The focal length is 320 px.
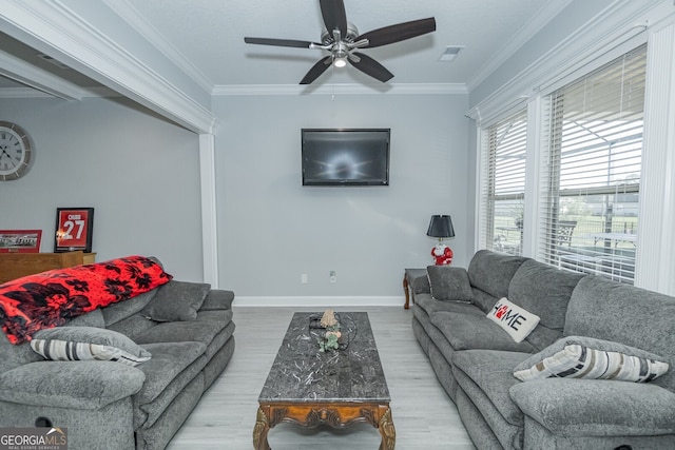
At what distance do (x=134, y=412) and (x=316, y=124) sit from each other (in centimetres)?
368

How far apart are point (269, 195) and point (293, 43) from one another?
2406 millimetres

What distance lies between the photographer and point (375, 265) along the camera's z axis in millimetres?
4512

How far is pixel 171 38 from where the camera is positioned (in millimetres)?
3047

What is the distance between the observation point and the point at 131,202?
4.52 m

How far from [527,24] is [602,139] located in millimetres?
1341

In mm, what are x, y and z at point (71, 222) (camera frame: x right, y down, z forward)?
(-3695, -29, 4477)

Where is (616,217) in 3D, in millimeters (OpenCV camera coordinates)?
(1853, -49, 2143)

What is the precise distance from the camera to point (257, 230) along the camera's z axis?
14.7 feet

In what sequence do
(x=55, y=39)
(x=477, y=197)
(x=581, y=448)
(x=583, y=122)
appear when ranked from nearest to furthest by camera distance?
(x=581, y=448), (x=55, y=39), (x=583, y=122), (x=477, y=197)

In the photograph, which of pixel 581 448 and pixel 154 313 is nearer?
pixel 581 448

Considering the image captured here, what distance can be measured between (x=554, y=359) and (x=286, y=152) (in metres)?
3.76

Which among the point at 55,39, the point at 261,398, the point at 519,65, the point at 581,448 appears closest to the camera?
the point at 581,448

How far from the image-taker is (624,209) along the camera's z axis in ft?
6.79

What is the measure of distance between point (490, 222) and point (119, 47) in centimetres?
404

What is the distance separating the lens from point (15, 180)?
4.48 metres

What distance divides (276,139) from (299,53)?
1.28m

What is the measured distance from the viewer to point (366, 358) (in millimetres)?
2027

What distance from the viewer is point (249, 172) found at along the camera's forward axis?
4.44m

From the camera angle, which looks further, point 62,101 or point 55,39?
point 62,101

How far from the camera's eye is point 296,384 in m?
1.74

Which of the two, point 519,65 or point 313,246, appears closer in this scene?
point 519,65

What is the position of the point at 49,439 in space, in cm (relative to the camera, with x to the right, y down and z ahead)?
(-139, 104, 156)
